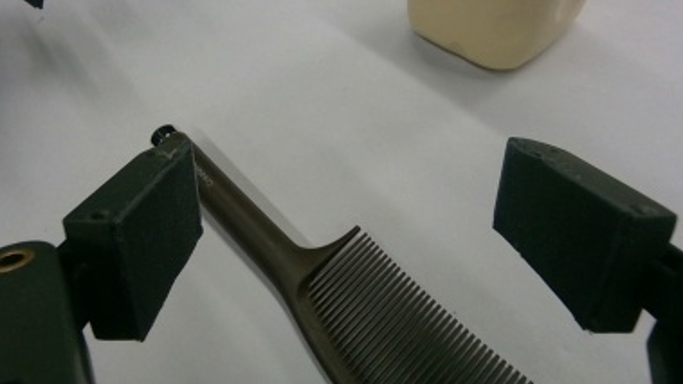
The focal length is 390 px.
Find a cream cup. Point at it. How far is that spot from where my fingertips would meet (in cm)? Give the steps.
Where the fingertips would meet: pixel (351, 192), depth ≈ 11.2 cm
Cream cup: pixel (498, 2), depth ≈ 18.7 cm
Ahead = object depth - fingertip depth = 18.7 - 11.2 = 7.5 cm
Right of the fingertips ≈ 7.7 cm
Down from the fingertips ≈ -8.6 cm
Straight-line distance = √(ahead² + right² + down²) = √(7.5² + 7.7² + (-8.6)²) = 13.8 cm
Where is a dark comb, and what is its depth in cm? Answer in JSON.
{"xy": [363, 300], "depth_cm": 15.9}
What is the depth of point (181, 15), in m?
0.30
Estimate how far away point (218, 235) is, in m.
0.19
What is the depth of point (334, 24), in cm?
27.1
